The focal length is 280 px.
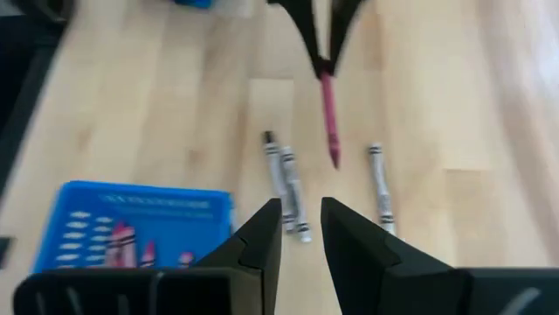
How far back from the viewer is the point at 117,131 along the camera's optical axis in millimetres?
260

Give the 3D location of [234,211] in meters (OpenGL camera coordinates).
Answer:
(-0.036, -0.043, -0.236)

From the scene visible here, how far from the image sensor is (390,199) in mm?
243

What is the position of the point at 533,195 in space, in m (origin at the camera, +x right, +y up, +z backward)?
(0.225, -0.032, -0.247)

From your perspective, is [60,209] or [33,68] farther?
[33,68]

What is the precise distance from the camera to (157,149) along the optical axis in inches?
10.02

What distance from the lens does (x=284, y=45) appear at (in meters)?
0.296

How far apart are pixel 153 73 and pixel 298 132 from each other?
157mm

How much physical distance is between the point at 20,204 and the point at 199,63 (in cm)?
19.8

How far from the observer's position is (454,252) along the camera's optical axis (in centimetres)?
22.9

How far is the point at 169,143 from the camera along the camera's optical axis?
0.256 meters

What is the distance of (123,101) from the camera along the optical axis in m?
0.270

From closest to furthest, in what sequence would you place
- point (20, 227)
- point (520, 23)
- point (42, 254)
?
point (42, 254) → point (20, 227) → point (520, 23)

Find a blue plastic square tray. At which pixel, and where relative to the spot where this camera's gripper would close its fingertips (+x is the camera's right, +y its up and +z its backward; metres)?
(131,214), offset (-0.127, -0.026, -0.117)

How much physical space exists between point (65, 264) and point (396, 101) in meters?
0.300

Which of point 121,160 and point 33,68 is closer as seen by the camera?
point 121,160

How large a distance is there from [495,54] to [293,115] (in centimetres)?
23.0

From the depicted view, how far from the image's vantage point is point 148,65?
0.934 ft
